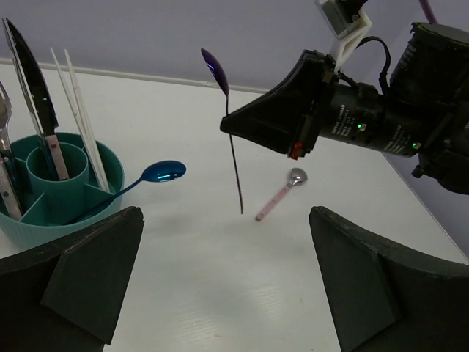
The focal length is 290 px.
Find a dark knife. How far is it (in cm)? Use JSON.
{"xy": [45, 120], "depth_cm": 32.4}
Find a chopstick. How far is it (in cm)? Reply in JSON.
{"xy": [80, 115], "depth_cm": 37.8}
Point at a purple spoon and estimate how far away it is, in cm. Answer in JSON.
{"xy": [220, 76], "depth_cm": 29.9}
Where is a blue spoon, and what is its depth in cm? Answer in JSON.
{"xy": [168, 170], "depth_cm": 36.6}
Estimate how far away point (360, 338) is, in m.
0.093
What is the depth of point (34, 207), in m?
0.319
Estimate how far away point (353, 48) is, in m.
0.259
